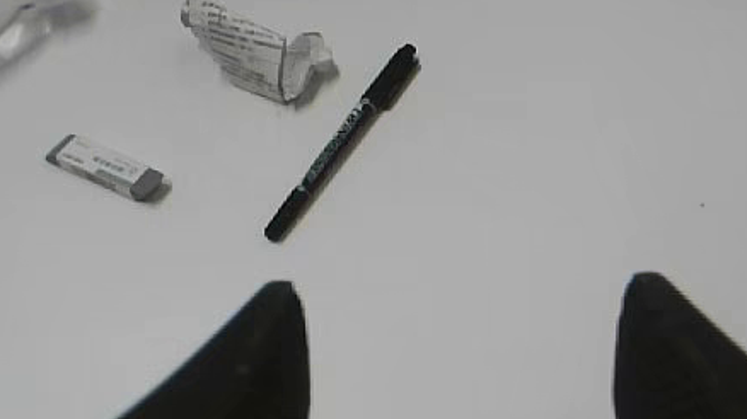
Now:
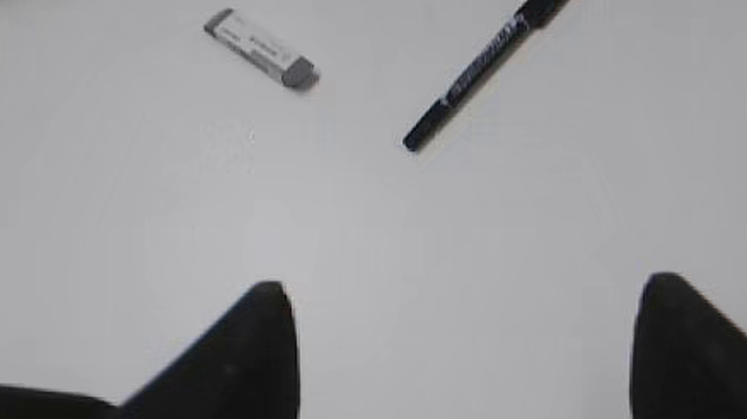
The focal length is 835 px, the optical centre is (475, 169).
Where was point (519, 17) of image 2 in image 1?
[364, 101]
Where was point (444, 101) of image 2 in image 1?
[301, 187]
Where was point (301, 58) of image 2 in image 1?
[149, 170]
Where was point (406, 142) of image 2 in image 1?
[268, 233]
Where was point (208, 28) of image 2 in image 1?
[50, 157]
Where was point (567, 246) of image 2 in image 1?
[441, 304]
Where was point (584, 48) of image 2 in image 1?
[431, 122]
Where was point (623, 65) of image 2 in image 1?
[470, 132]
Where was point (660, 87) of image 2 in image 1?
[508, 146]
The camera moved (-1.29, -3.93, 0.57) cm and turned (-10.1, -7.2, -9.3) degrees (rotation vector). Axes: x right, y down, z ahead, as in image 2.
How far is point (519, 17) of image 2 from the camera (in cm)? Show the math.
Same point in image 1: (364, 101)
Lens distortion: small
Without the rotation = (364, 101) rotated by (10.1, 7.2, 9.3) degrees = (492, -58)
Parallax in y = -58 − 17 = -75 px
Pixels from centre = -58 − 169 = -227 px
Depth = (focal length × move down − pixels from centre × move ahead) / parallax = (835 × (-3.93) − (-227) × 0.57) / (-75) = (-3281.55 − (-129.39)) / (-75) = -3152.16 / (-75) = 42.0 cm
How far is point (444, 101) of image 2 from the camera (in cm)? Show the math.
Same point in image 1: (301, 187)
Lens distortion: small
Without the rotation = (301, 187) rotated by (10.1, 7.2, 9.3) degrees = (418, 20)
Parallax in y = 20 − 101 = -81 px
Pixels from centre = 20 − 169 = -149 px
Depth = (focal length × move down − pixels from centre × move ahead) / parallax = (835 × (-3.93) − (-149) × 0.57) / (-81) = (-3281.55 − (-84.93)) / (-81) = -3196.62 / (-81) = 39.5 cm
